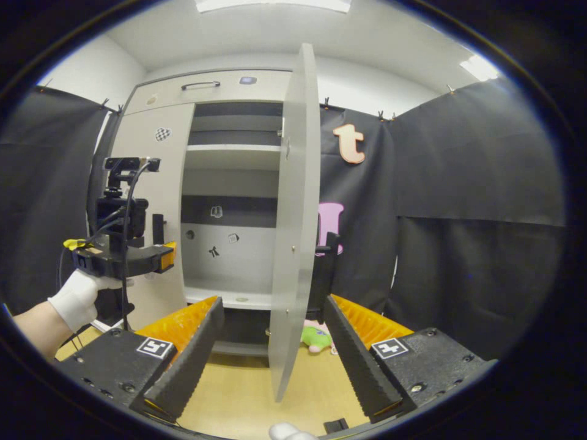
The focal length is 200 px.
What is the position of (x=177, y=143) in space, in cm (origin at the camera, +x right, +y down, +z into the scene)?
(-28.1, -21.9, 39.2)

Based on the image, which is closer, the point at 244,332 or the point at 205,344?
the point at 205,344

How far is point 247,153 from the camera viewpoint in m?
0.472

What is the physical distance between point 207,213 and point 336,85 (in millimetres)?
1378

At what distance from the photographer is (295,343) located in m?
0.215

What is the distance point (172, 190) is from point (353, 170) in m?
0.985

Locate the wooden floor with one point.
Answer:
(241,390)

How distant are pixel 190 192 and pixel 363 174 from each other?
94.0 centimetres

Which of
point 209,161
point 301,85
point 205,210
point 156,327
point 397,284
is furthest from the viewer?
point 397,284

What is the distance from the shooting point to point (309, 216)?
19.7 centimetres

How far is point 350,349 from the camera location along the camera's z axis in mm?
82

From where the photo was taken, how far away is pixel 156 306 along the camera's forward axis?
0.408 meters

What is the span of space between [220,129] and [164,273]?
620 millimetres

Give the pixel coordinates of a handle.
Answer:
(199, 85)

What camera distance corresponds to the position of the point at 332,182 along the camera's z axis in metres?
1.075

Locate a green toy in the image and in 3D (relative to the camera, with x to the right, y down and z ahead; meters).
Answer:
(317, 338), at (0.111, 0.541, 0.661)

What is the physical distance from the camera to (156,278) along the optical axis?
0.403 meters

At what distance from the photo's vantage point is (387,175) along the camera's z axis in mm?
1127

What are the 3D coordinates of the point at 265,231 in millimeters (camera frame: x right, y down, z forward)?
(-115, 53, 793)

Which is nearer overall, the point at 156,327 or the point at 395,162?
the point at 156,327
